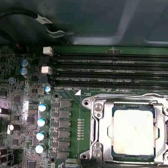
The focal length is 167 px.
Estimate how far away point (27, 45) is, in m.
0.186
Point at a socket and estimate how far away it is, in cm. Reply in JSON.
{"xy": [93, 137], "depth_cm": 16.7}
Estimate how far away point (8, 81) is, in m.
0.182
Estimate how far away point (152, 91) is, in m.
0.172
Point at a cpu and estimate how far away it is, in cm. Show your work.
Position in the image: (133, 131)
Edge pixels: (131, 109), (131, 155)
Size in the image = 155 - 109 = 46 px
Physical size: about 4.4 cm
Distance from the camera = focal length * physical size / size in the image = 167 * 4.4 / 46 = 16.0 cm
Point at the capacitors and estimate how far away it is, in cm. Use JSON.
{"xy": [41, 122], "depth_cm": 16.6}
